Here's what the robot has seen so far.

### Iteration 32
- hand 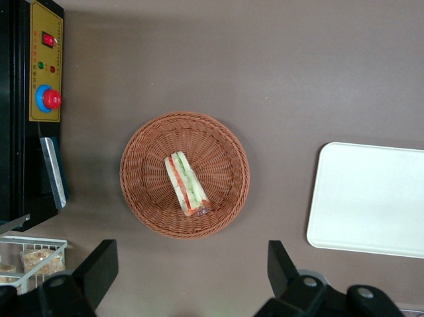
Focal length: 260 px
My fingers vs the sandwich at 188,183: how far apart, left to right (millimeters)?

My estimate is 39 mm to the left.


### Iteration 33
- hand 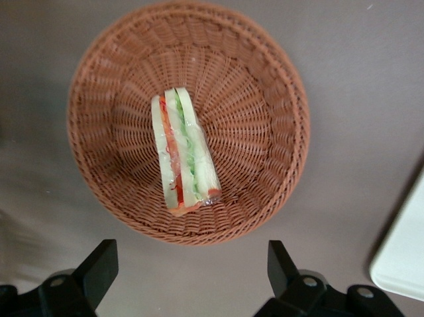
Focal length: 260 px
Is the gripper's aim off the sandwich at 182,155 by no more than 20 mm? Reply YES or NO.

NO

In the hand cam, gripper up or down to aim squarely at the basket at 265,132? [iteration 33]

Shift up, then it points at the basket at 265,132.

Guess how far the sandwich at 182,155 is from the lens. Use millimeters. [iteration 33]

Maybe 266 mm.

